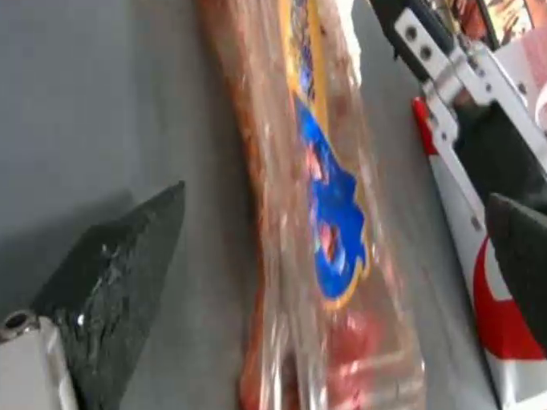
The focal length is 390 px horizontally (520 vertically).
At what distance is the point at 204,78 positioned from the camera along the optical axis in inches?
7.16

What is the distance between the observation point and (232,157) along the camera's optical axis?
0.181m

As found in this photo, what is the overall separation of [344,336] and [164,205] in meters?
0.072

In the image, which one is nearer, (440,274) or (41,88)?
(41,88)

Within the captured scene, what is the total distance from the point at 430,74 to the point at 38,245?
6.57 inches

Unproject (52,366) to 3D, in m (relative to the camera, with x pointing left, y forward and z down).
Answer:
(0.040, 0.073, 0.022)

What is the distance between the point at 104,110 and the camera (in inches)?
5.40

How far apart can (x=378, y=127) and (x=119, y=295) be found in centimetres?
30.0

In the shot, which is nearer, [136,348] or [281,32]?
[136,348]

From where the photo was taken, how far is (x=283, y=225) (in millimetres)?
132

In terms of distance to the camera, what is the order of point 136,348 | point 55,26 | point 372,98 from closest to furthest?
point 136,348
point 55,26
point 372,98

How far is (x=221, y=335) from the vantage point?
14.7 centimetres

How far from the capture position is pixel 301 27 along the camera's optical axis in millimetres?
170

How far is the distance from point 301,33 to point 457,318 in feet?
0.965

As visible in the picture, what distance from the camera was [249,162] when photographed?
0.172 metres

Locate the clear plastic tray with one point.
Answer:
(313, 222)

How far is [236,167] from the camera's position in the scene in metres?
0.181

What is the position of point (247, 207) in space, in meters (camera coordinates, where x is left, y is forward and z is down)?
(0.011, 0.178, 0.001)
